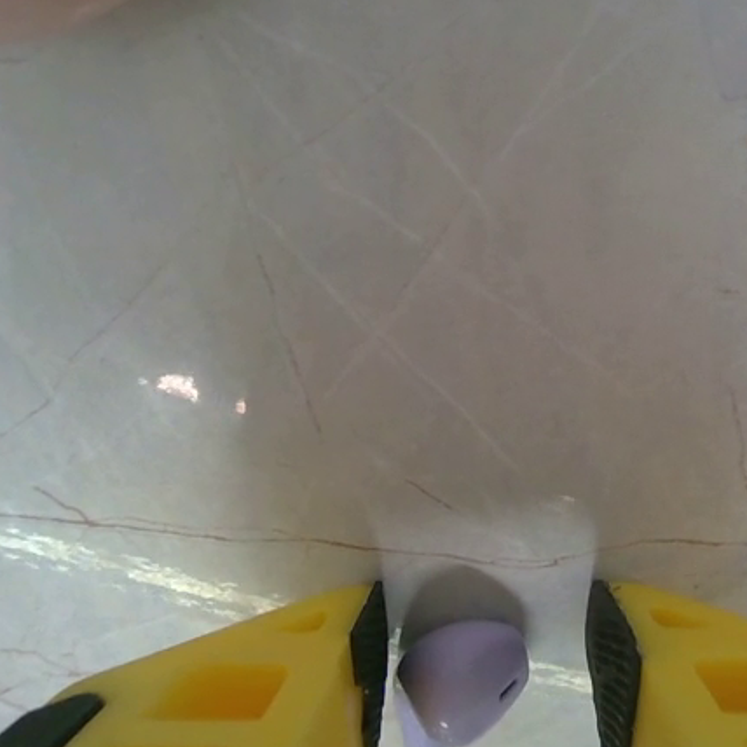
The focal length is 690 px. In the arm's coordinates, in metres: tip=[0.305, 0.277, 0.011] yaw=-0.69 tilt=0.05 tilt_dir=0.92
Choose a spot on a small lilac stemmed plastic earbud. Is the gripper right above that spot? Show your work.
Small lilac stemmed plastic earbud: pixel (461, 676)
Going straight down, the gripper lands at: (489, 618)
Offset right in the image: about -0.004 m
Offset up in the image: about 0.000 m
Image right, in the arm's axes = (cos(yaw), sin(yaw)) = (cos(-0.69), sin(-0.69)) = (0.771, -0.637)
Image up, in the arm's axes = (-sin(yaw), cos(yaw)) = (0.637, 0.771)
Move = offset right * image right + offset up * image up = -0.004 * (0.771, -0.637) + 0.000 * (0.637, 0.771) = (-0.003, 0.003) m
New position = tip + move = (0.305, 0.277) + (-0.003, 0.003) = (0.302, 0.280) m
Length of the move = sqrt((-0.003)^2 + 0.003^2) = 0.004 m
Lined up (within 0.02 m)? 0.004 < 0.02, so yes
